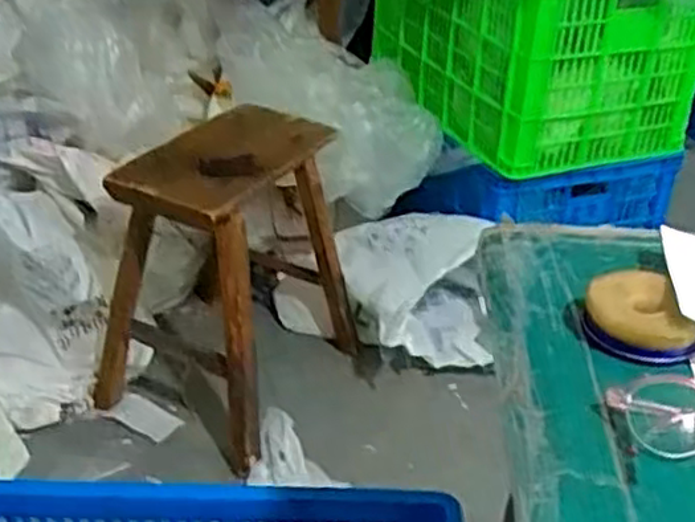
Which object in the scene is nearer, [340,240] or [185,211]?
[185,211]

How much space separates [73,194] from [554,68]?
859mm

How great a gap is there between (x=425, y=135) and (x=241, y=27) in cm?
45.7

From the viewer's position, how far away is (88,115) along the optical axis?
1688 millimetres

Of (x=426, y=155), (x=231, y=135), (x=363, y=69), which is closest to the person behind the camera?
(x=231, y=135)

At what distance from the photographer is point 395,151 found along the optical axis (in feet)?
5.057

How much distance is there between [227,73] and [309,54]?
18.4 cm

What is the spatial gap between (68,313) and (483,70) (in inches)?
33.18

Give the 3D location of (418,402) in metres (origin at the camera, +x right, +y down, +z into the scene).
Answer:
(0.137, 0.269, 1.627)

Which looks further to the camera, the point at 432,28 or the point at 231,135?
the point at 432,28

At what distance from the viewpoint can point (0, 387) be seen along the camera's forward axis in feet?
4.720

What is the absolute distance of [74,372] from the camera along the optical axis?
151.4 centimetres

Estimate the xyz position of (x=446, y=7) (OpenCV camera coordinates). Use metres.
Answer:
(0.197, -0.502, 1.685)

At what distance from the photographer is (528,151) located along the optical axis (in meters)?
1.554

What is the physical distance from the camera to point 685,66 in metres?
1.577

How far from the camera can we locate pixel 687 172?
8.667ft

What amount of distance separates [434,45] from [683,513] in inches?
55.82

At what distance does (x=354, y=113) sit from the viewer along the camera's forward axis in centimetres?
152.9

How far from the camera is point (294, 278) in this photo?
1.730 metres

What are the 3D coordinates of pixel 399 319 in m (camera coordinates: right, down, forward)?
(0.093, 0.106, 1.531)

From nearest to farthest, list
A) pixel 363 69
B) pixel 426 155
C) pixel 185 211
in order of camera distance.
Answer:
pixel 185 211 < pixel 426 155 < pixel 363 69

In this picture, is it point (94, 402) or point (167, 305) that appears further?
point (167, 305)

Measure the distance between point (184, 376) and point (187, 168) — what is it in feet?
1.314
